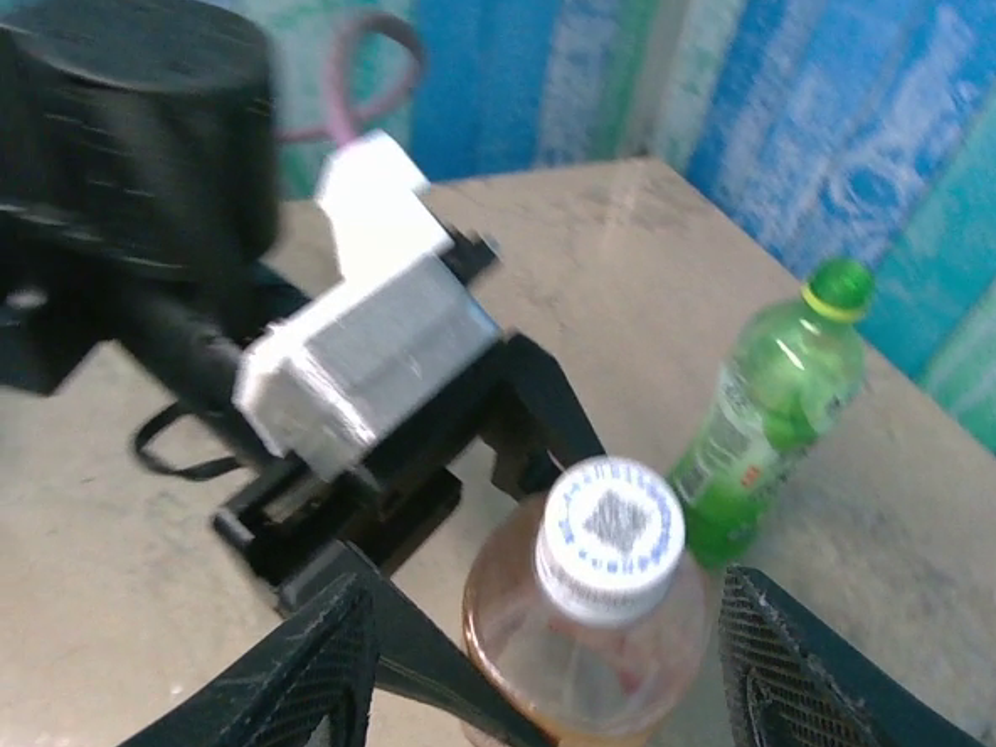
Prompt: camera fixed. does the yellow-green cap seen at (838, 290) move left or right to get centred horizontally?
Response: left

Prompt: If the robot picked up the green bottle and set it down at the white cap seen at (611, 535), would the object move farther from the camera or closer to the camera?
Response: closer

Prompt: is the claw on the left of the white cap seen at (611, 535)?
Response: Yes

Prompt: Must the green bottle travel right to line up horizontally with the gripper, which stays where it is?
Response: No

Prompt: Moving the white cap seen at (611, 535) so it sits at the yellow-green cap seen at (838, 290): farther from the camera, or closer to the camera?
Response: farther

